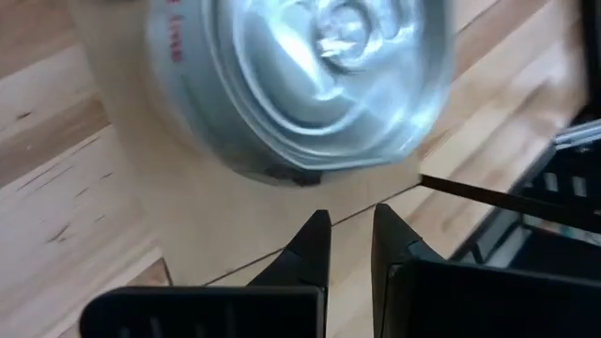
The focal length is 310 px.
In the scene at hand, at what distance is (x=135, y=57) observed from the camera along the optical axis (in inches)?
6.99

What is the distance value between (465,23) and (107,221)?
366mm

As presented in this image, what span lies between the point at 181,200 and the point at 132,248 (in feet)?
0.147

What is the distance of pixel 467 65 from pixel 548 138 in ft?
0.730

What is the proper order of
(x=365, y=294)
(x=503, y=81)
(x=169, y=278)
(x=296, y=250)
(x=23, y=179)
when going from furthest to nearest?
(x=503, y=81) > (x=365, y=294) > (x=169, y=278) > (x=23, y=179) > (x=296, y=250)

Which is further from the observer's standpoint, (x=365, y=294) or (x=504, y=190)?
(x=504, y=190)

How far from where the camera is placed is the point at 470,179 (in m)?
0.361

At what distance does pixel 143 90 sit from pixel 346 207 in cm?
18.0

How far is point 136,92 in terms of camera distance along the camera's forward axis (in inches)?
7.16

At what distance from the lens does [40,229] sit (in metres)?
0.175

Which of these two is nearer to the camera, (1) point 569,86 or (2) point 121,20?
(2) point 121,20

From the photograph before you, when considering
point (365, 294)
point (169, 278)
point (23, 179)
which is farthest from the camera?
point (365, 294)

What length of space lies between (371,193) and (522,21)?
0.962 feet

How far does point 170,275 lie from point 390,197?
0.668 ft

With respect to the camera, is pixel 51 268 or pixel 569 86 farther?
pixel 569 86

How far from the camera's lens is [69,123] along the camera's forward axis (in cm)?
17.3

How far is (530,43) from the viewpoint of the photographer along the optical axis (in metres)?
0.374

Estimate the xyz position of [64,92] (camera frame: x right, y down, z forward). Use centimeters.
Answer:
(-13.4, -4.4, 16.9)

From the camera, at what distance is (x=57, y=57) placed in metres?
0.165

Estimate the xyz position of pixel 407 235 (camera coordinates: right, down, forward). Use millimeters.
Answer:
(29, 17, 83)

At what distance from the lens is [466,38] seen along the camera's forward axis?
0.317 m

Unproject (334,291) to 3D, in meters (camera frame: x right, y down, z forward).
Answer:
(0.031, 0.115, 0.291)

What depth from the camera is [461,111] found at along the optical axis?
33.2cm
